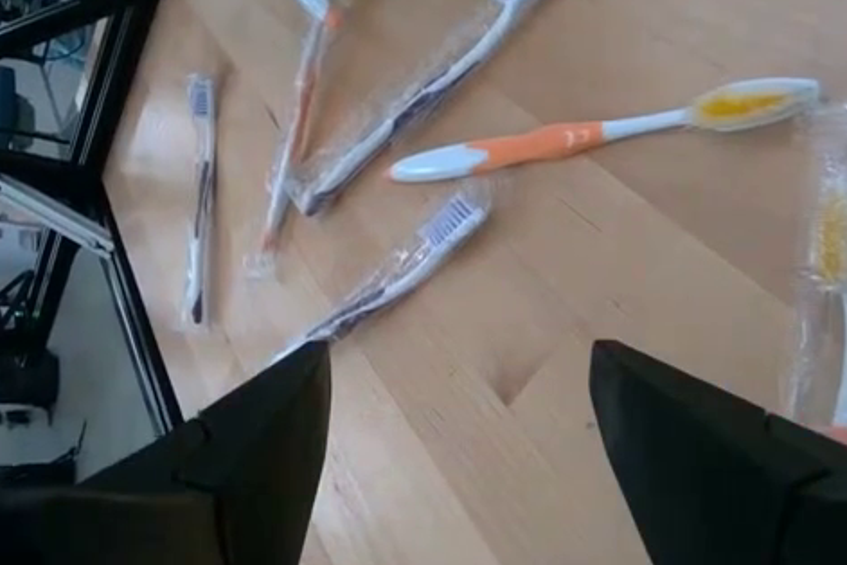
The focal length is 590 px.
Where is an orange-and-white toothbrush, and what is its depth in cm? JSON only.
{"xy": [748, 103], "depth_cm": 16.4}
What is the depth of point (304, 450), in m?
0.087
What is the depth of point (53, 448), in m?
3.557
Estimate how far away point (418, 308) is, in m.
0.269
